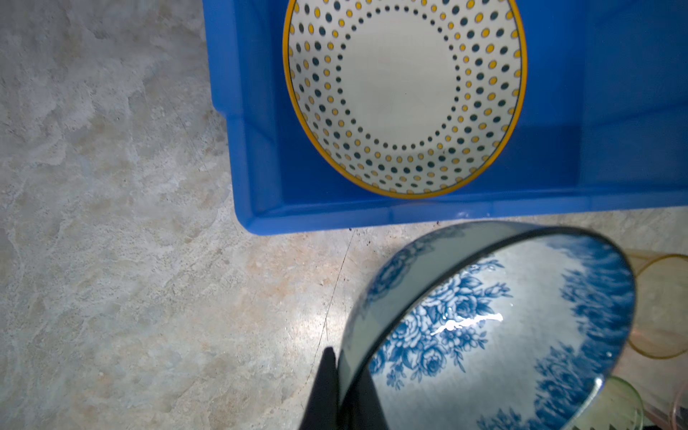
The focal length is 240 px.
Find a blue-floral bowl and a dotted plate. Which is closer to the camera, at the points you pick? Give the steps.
Blue-floral bowl: at (488, 324), depth ≈ 12.9 cm
Dotted plate: at (407, 75), depth ≈ 22.0 cm
Compare the depths: 12.9 < 22.0
Answer: blue-floral bowl
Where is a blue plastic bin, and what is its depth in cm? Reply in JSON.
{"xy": [596, 153], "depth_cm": 25.3}
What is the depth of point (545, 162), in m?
0.265
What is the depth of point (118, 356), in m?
0.268
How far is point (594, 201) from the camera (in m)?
0.175
